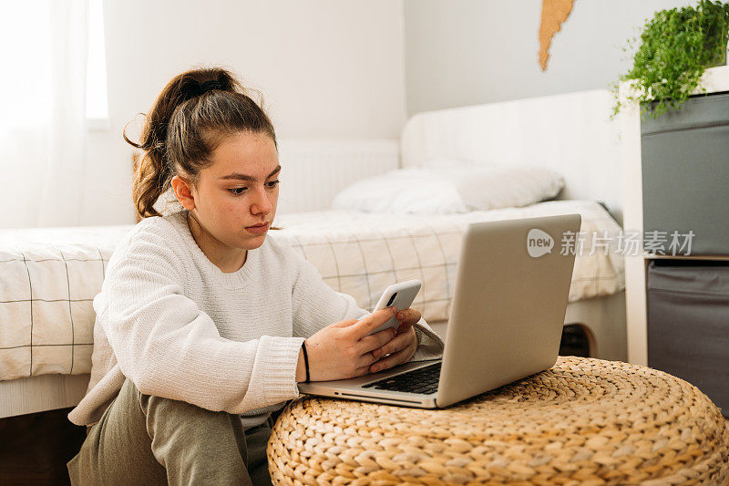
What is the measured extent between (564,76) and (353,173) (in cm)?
94

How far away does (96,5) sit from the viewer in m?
2.49

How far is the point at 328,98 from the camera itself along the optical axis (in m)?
3.02

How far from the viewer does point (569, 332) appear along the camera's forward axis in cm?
221

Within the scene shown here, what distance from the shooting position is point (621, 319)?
1981 millimetres

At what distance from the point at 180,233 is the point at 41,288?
36cm

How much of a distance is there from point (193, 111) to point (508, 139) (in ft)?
5.33

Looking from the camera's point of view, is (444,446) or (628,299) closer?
(444,446)

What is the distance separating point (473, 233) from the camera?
0.72m

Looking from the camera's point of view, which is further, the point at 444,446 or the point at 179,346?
the point at 179,346

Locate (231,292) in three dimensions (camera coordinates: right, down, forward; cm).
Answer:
(-19, 7, 106)

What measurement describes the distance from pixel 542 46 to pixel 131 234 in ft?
6.05

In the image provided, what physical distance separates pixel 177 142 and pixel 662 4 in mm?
1594

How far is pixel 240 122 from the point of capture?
1.03m

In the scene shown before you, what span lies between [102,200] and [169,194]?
151 centimetres

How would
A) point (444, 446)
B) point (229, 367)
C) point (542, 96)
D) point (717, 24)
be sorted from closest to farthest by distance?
point (444, 446)
point (229, 367)
point (717, 24)
point (542, 96)

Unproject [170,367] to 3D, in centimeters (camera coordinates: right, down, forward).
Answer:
(-22, 14, 84)

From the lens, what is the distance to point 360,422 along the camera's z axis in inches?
29.9

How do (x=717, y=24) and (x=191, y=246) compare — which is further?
(x=717, y=24)

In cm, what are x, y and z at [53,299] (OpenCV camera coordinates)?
(-53, 10, 125)

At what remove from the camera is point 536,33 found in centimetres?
250

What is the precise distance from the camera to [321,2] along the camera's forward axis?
9.78ft

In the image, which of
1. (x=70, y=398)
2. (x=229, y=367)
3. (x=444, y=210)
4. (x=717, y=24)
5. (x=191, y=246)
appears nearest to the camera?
(x=229, y=367)
